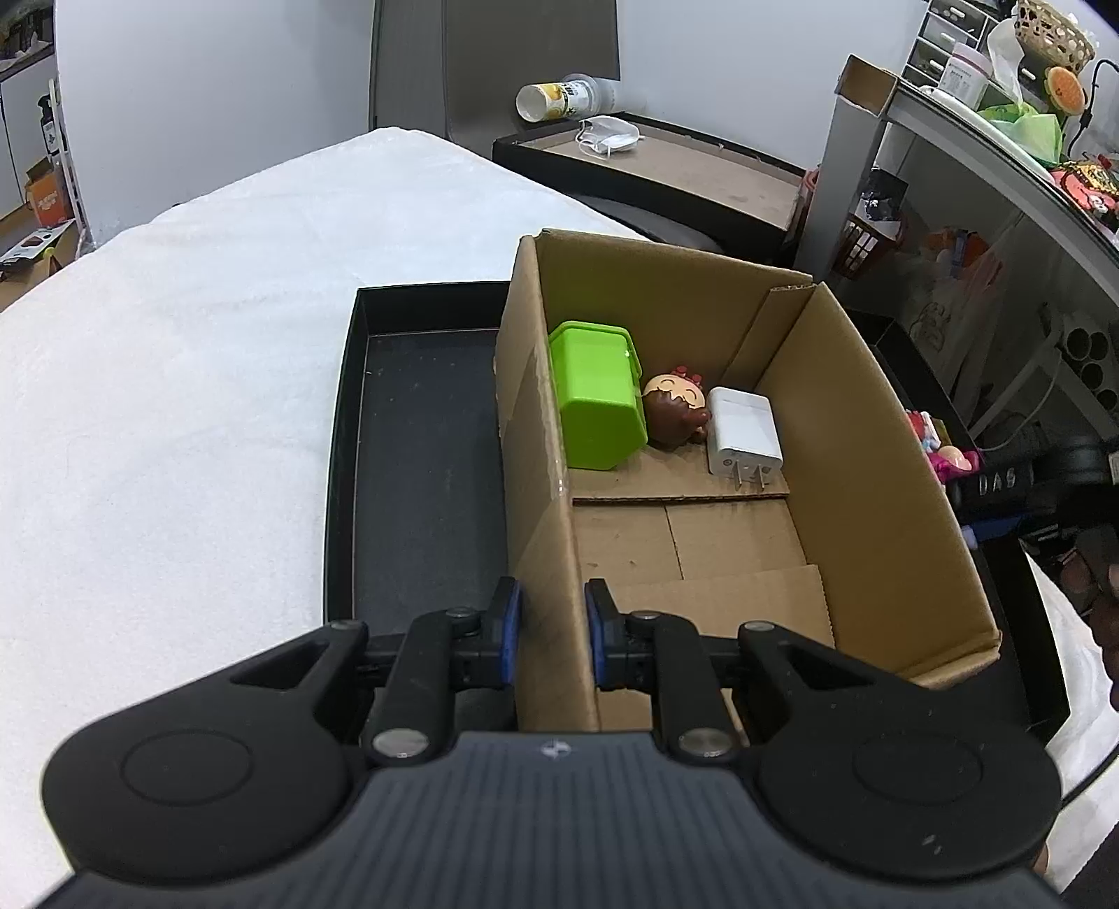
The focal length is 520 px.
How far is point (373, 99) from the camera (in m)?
1.22
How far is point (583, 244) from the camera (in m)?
0.21
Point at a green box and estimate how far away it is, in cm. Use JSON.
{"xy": [596, 370], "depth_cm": 22.6}
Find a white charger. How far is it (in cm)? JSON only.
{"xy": [743, 446], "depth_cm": 25.3}
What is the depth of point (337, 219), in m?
0.39
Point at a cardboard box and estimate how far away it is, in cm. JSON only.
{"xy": [852, 554], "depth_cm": 20.8}
